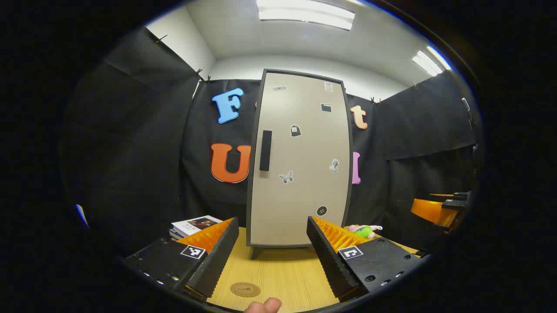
(1) Report the depth value at the cabinet at pixel (300, 161). Spell it out.
Solution: Four hundred sixty-two millimetres
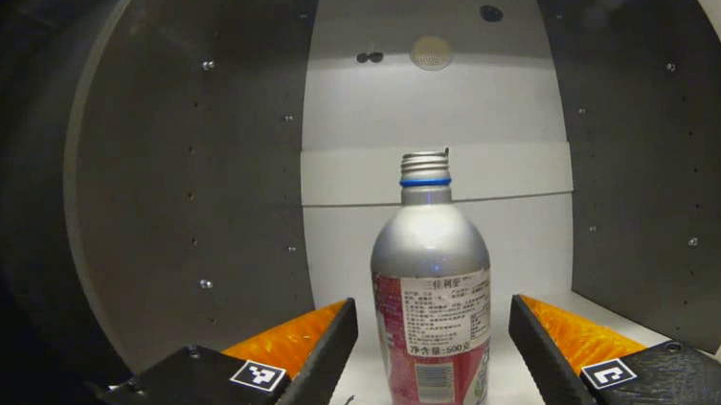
(2) Report the depth value at the silver bottle at pixel (431, 294). Spell it out.
Solution: One hundred twenty-eight millimetres
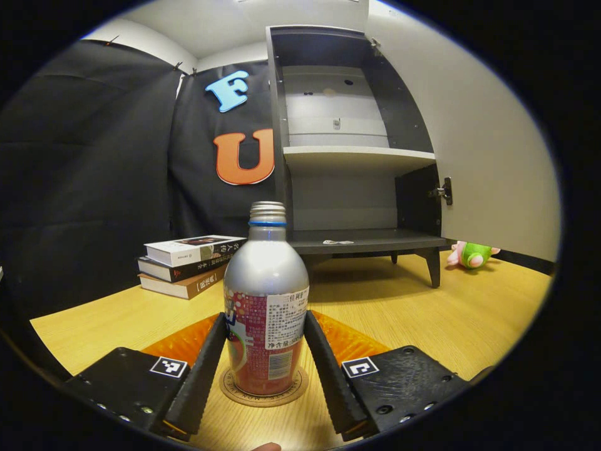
(3) Report the depth value at point (102, 229). Spell it out.
Solution: Four hundred seventy-nine millimetres
